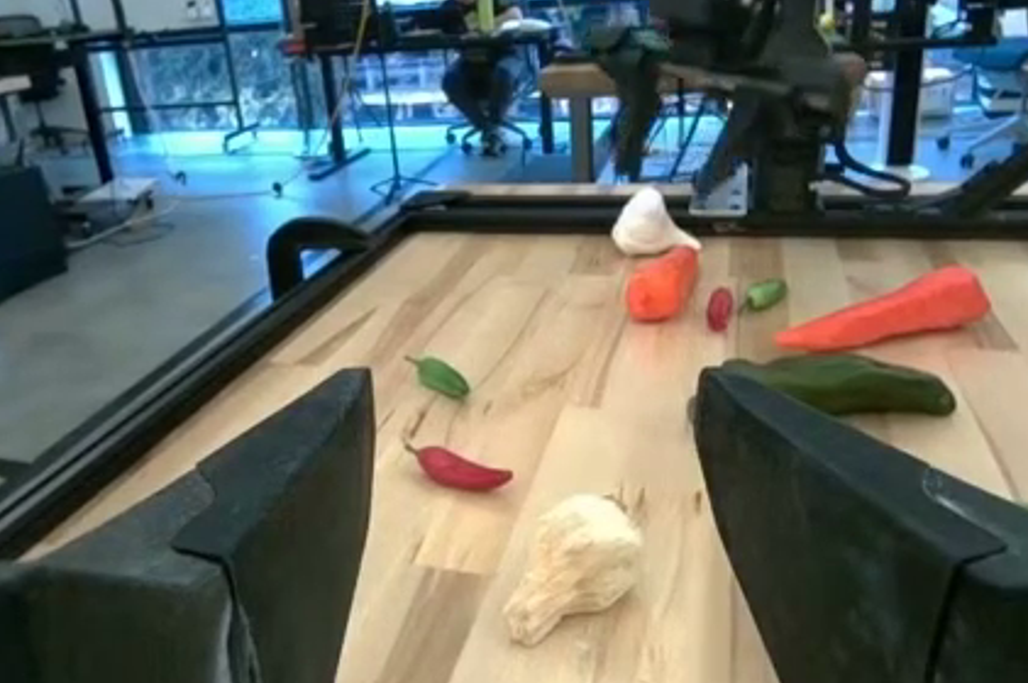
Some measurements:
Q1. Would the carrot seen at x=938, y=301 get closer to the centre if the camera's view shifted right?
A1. Yes

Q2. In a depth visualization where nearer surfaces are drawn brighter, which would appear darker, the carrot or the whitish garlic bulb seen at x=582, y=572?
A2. The carrot

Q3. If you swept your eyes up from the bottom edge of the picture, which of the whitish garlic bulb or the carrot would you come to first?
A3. The whitish garlic bulb

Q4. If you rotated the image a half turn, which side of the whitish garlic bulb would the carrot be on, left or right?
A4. Left

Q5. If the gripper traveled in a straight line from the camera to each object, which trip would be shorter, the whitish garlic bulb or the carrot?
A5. The whitish garlic bulb

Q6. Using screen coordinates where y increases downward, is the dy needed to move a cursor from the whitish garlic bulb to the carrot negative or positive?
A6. Negative

